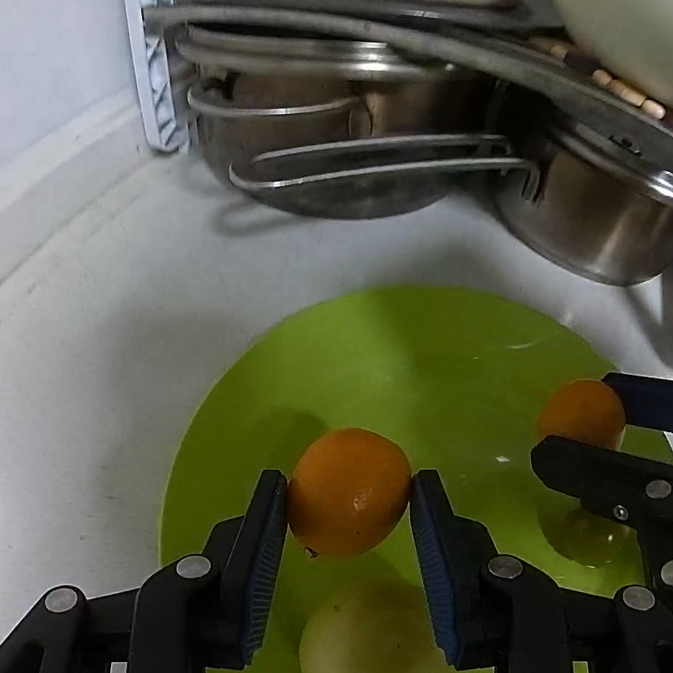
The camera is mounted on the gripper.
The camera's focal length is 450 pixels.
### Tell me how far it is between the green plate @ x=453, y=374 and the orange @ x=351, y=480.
4.2 inches.

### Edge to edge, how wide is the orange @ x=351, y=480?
1.2 inches.

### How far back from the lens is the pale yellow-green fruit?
4.0 inches.

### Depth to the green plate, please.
8.0 inches.

